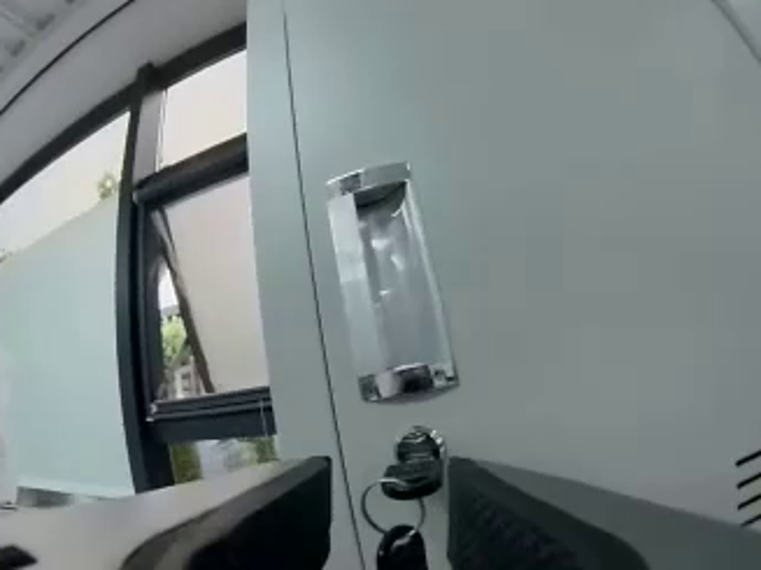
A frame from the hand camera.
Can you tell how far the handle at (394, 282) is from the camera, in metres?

0.153 metres

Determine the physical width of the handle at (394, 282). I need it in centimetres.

4.2 centimetres

